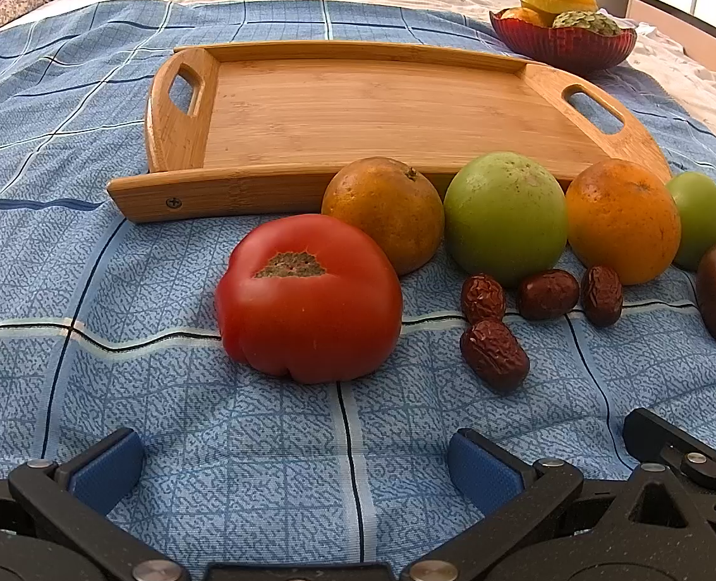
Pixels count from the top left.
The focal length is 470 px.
Tell me whether point (268, 304) is closer to the camera than point (64, 137). Answer: yes
please estimate depth for point (320, 392) Answer: 6.2 inches
which is nearer, point (608, 125) or the tomato at (310, 298) Answer: the tomato at (310, 298)
Could you check which is nearer to the camera, point (676, 506) or point (572, 38)? Answer: point (676, 506)
Now find how far point (676, 506) is from the tomato at (310, 298). Answer: 4.6 inches
Point (206, 115) — depth? Answer: 11.4 inches
Let me check the distance from point (572, 38) to point (206, 115). Answer: 18.7 inches
